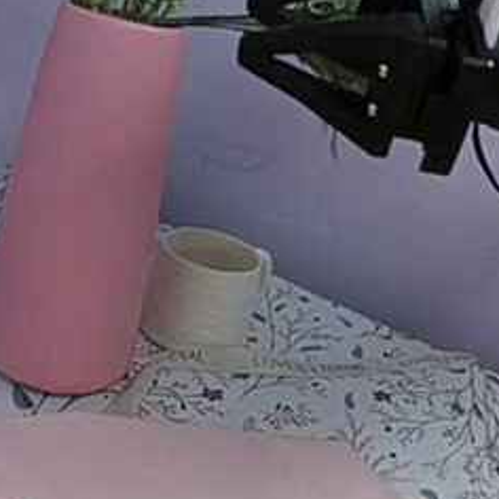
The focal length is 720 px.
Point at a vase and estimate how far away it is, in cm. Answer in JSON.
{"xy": [89, 170], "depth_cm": 44.5}
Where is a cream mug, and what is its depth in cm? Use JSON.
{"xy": [206, 282], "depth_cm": 58.3}
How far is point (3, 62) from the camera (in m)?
0.82
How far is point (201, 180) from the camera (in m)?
0.92
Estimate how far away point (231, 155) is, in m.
0.90
